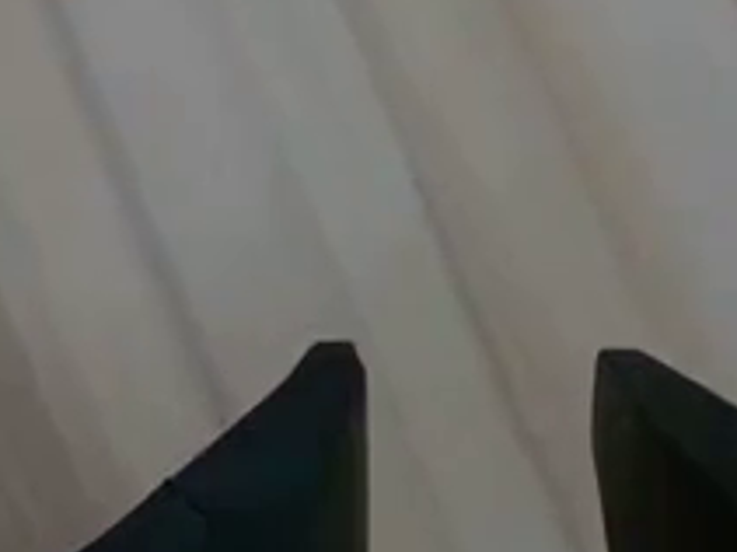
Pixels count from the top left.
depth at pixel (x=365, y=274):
164 millimeters
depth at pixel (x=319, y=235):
164 millimeters
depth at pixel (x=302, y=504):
74 millimeters
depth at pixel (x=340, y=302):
164 millimeters
